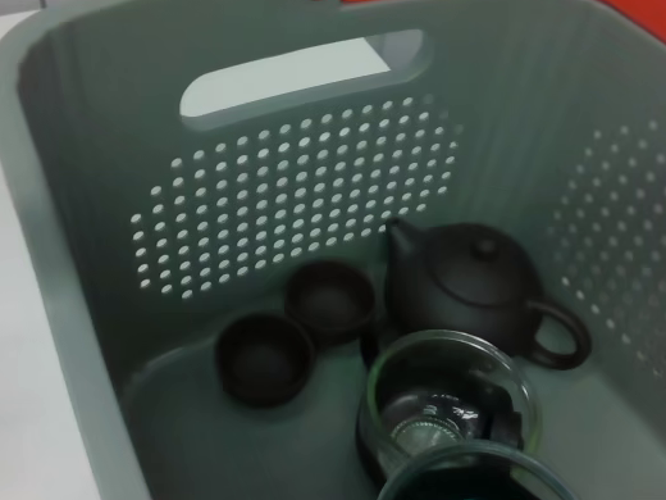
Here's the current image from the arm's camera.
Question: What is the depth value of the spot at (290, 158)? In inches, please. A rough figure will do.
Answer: 13 in.

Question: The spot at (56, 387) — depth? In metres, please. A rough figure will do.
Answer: 0.37 m.

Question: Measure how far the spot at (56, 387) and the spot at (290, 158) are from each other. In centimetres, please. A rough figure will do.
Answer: 16 cm.

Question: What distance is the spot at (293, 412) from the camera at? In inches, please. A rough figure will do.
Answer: 15 in.

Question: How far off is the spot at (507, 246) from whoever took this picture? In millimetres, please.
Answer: 389 mm.

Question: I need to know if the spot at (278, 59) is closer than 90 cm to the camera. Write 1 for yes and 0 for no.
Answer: 1

